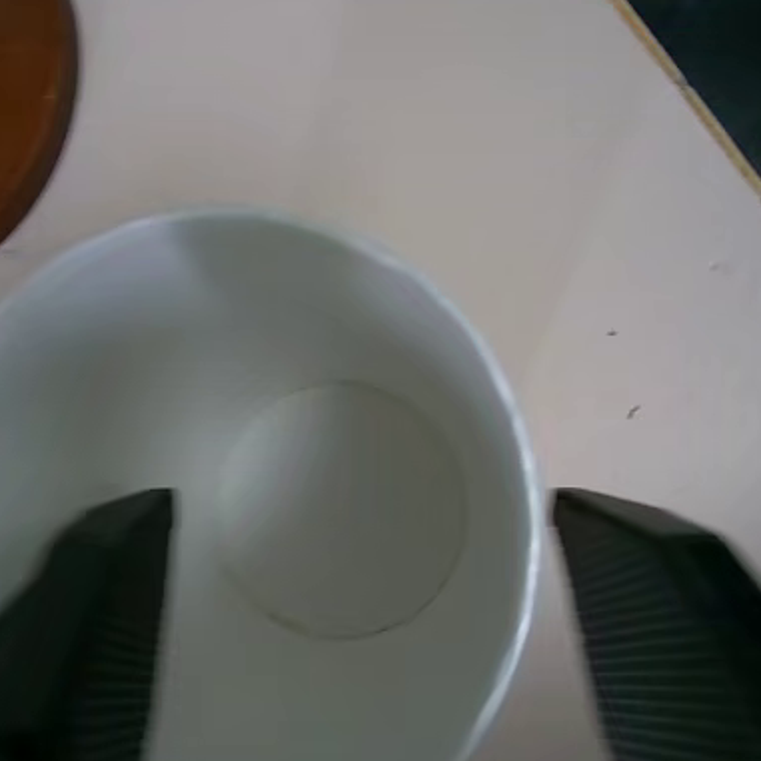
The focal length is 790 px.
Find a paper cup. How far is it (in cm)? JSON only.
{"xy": [252, 362], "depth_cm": 14.5}
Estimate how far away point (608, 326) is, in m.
0.162
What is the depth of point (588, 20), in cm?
16.2
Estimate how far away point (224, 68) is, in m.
0.181
